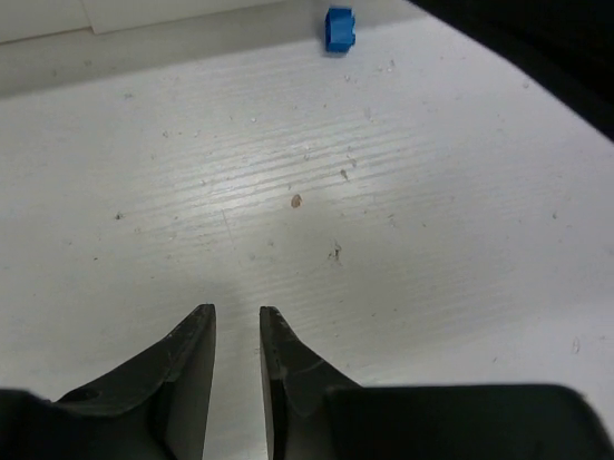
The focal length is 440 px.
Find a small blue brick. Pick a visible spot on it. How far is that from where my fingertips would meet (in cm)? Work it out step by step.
Where the fingertips would meet: pixel (242, 315), depth ≈ 14.9 cm
Small blue brick: pixel (340, 21), depth ≈ 18.2 cm
Forward = object depth - fingertip depth = 18.2 - 14.9 = 3.3 cm
Right of the fingertips ≈ 4.0 cm
Down from the fingertips ≈ -12.0 cm
Total distance = √(forward² + right² + down²) = √(3.3² + 4.0² + (-12.0)²) = 13.1 cm
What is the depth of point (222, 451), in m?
0.163
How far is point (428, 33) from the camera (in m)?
0.199
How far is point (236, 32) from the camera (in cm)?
18.2
